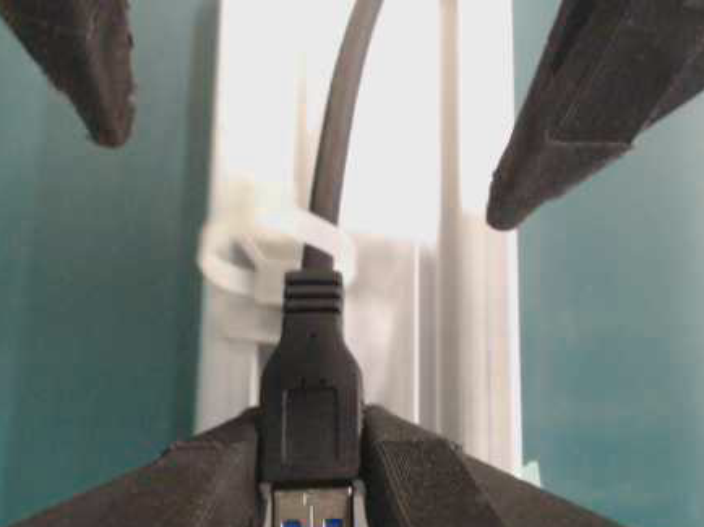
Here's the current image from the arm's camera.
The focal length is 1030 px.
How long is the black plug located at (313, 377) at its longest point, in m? 0.035 m
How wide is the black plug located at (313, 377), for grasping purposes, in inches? 0.6 in
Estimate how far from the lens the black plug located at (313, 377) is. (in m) 0.159 m
